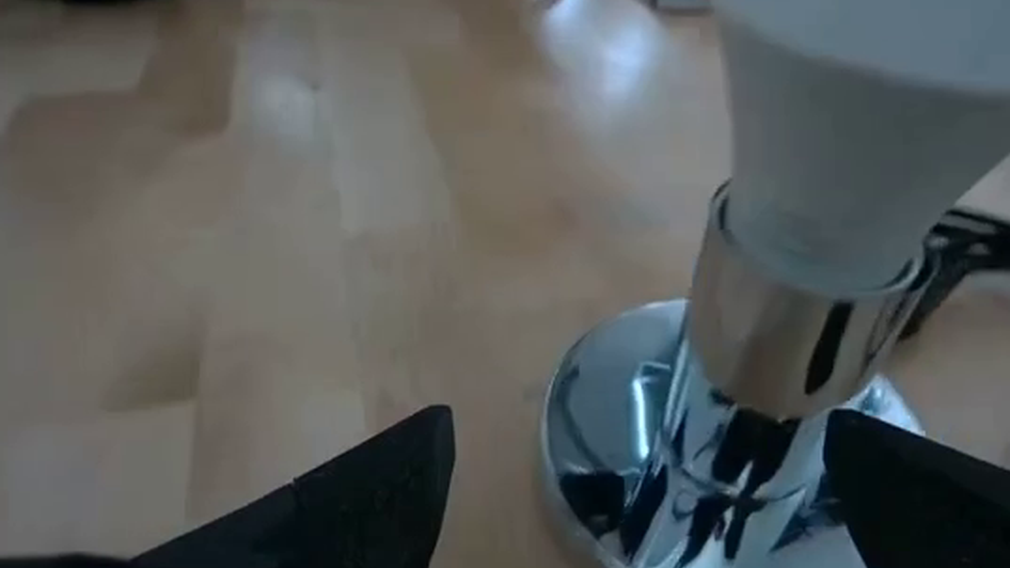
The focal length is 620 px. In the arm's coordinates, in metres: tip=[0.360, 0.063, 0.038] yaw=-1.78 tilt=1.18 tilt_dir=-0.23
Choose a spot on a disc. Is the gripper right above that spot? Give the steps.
Disc: at (634, 427)
Where the gripper would land: (622, 528)
Gap right in the picture ≈ 0.004 m
Gap up in the picture ≈ 0.024 m
Picture right, in the arm's axes = (cos(yaw), sin(yaw)) = (cos(-1.78), sin(-1.78)) = (-0.208, -0.978)
Picture up, in the arm's axes = (-sin(yaw), cos(yaw)) = (0.978, -0.208)
Move = gap right × picture right + gap up × picture up = 0.004 × (-0.208, -0.978) + 0.024 × (0.978, -0.208) = (0.023, -0.009) m
New position = tip + move = (0.360, 0.063) + (0.023, -0.009) = (0.383, 0.054) m
Distance to move = √(0.023² + (-0.009)²) = 0.025 m
Lined up (within 0.02 m)? 0.025 ≥ 0.02, so no
